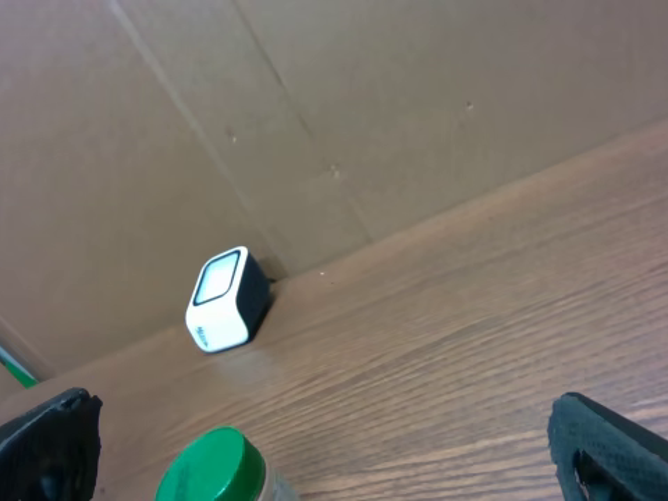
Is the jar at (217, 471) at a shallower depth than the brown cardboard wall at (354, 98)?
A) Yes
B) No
A
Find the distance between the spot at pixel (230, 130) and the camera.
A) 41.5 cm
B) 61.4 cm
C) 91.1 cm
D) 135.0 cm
B
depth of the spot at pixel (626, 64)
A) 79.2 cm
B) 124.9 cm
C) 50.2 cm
C
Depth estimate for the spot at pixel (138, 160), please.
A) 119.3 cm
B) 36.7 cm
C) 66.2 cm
C
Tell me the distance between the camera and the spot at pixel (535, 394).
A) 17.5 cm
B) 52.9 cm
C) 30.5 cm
C
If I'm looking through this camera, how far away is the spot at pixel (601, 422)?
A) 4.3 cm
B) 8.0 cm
B
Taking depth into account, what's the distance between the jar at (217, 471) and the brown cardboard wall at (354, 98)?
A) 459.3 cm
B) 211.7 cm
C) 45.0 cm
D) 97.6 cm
C
